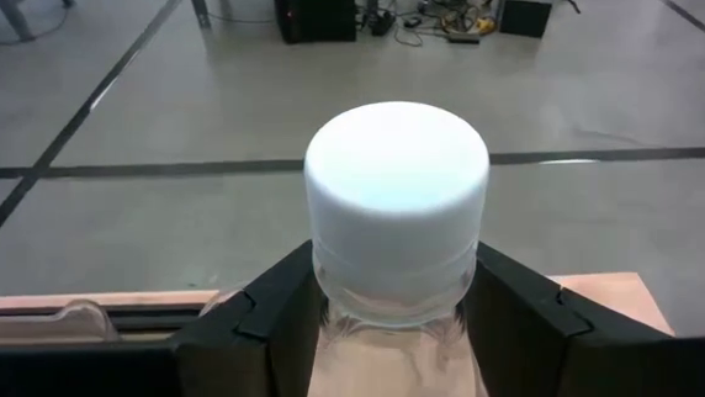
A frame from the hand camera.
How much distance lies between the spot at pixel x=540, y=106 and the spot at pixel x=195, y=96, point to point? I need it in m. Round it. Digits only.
1.9

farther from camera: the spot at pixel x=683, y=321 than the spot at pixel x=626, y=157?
nope

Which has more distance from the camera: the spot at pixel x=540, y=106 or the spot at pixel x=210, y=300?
spot at pixel x=540, y=106

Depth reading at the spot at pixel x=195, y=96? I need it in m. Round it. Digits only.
2.2

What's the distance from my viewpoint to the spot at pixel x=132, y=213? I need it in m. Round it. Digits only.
1.6

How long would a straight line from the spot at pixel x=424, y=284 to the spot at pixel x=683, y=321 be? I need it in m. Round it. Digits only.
1.6

